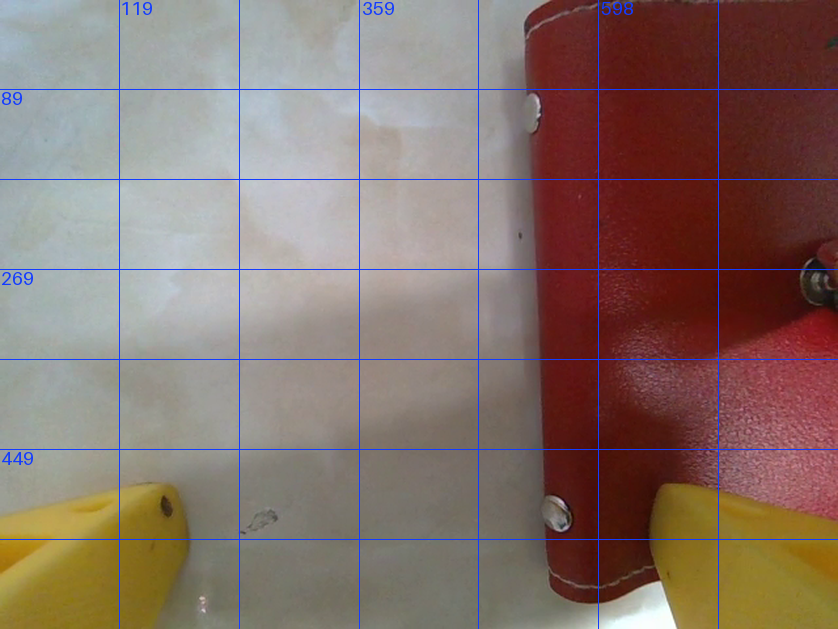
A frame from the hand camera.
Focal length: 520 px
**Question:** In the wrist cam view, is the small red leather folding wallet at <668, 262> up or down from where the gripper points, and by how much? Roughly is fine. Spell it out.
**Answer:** Forty-two millimetres up

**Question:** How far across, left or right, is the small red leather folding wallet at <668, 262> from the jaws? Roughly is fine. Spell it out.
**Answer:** Forty-three millimetres right

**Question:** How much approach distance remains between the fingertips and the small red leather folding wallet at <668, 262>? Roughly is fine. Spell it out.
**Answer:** Fourteen millimetres

